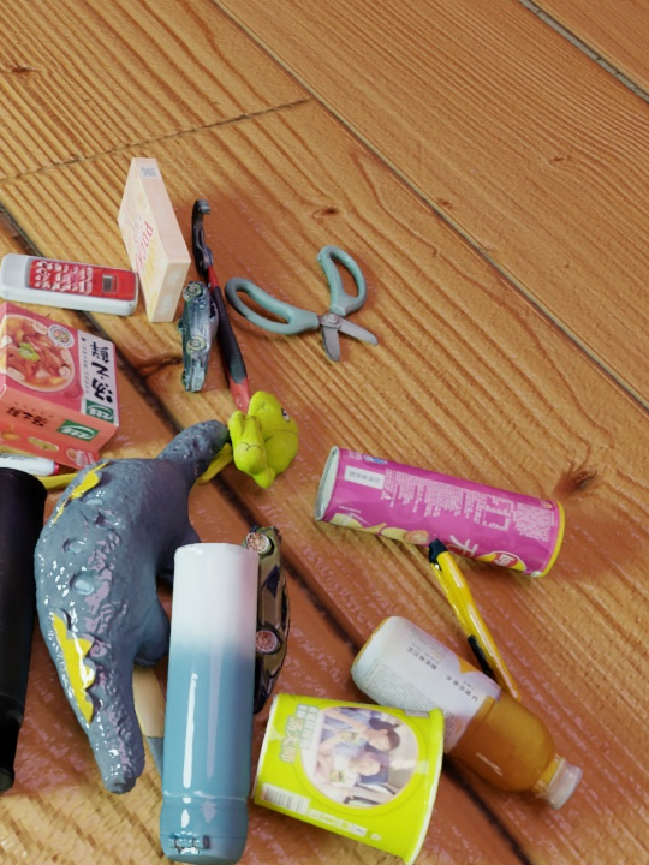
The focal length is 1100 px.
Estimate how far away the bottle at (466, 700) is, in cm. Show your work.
Opposite edges: (366, 642), (575, 791)
Real size across the line of sight ≈ 20.0 cm
Size in pixels = √((575 − 366)² + (791 − 642)²) = 257 px
Depth = focal length × real size / size in pixels = 1100 × 20.0 / 257 = 85.6 cm
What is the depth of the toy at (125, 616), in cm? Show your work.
Opposite edges: (205, 421), (111, 793)
Real size across the line of sight ≈ 29.8 cm
Size in pixels = √((205 − 111)² + (793 − 421)²) = 384 px
Depth = focal length × real size / size in pixels = 1100 × 29.8 / 384 = 85.4 cm
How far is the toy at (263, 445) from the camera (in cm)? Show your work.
Opposite edges: (287, 414), (235, 466)
Real size across the line of sight ≈ 6.7 cm
Size in pixels = √((287 − 235)² + (466 − 414)²) = 74 px
Depth = focal length × real size / size in pixels = 1100 × 6.7 / 74 = 99.6 cm
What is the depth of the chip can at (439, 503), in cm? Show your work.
Opposite edges: (319, 481), (561, 543)
Real size across the line of sight ≈ 22.3 cm
Size in pixels = √((561 − 319)² + (543 − 481)²) = 250 px
Depth = focal length × real size / size in pixels = 1100 × 22.3 / 250 = 98.1 cm
